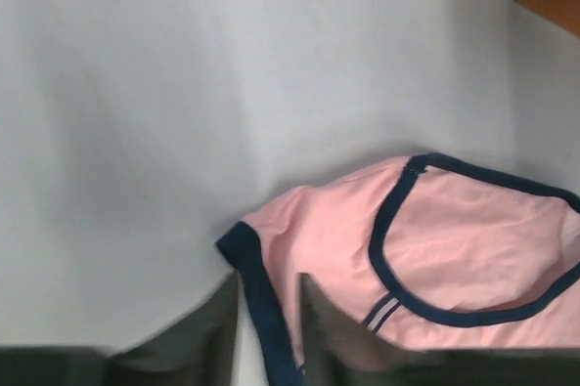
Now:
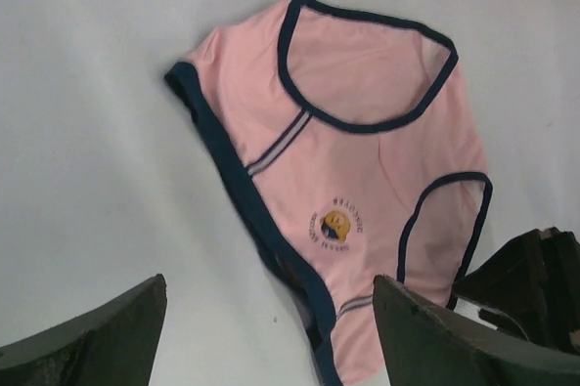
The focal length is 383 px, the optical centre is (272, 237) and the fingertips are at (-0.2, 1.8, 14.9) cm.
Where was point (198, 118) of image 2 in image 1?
[250, 297]
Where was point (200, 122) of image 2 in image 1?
[251, 301]
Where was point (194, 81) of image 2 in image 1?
[254, 251]
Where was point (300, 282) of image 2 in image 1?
out of view
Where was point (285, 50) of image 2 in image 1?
[386, 222]
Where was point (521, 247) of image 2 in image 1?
out of view
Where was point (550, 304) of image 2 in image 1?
out of view
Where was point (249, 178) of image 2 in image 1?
[301, 379]
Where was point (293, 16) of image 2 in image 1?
[409, 181]
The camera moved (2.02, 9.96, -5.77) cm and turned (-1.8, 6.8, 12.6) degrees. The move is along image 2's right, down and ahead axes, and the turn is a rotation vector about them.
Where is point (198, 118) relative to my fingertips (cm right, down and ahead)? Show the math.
Match in image 1: (250, 297)
Lens distortion: small
Without the rotation = (250, 297) rotated by (1.8, -6.8, -12.6) degrees = (217, 294)
Disparity in y = 294 - 118 = 176 px
Pixels from centre = 294 - 237 = 57 px
Depth = (focal length * move down - pixels from centre * move ahead) / disparity = (383 * 9.96 - 57 * (-5.77)) / 176 = (3814.68 - (-328.89)) / 176 = 4143.57 / 176 = 23.5 cm
Right of the camera = (x - centre x) * depth / focal length = (198 - 272) * 23.5 / 383 = -4.5 cm
Down from the camera = (y - centre y) * depth / focal length = (118 - 237) * 23.5 / 383 = -7.3 cm
Offset = (right, down, depth) - fingertips = (-4.5, -7.3, 23.5) - (-0.2, 1.8, 14.9) = (-4.3, -9.1, 8.6) cm
Would the fingertips close on that exact spot? no
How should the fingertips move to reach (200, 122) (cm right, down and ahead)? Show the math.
Match in image 1: (251, 301)
Lens distortion: small
Without the rotation = (251, 301) rotated by (1.8, -6.8, -12.6) degrees = (219, 297)
Disparity in y = 297 - 122 = 175 px
Pixels from centre = 297 - 237 = 60 px
Depth = (focal length * move down - pixels from centre * move ahead) / disparity = (383 * 9.96 - 60 * (-5.77)) / 175 = (3814.68 - (-346.2)) / 175 = 4160.88 / 175 = 23.8 cm
Right of the camera = (x - centre x) * depth / focal length = (200 - 272) * 23.8 / 383 = -4.5 cm
Down from the camera = (y - centre y) * depth / focal length = (122 - 237) * 23.8 / 383 = -7.1 cm
Offset = (right, down, depth) - fingertips = (-4.5, -7.1, 23.8) - (-0.2, 1.8, 14.9) = (-4.3, -8.9, 8.9) cm
Would the fingertips close on that exact spot? no
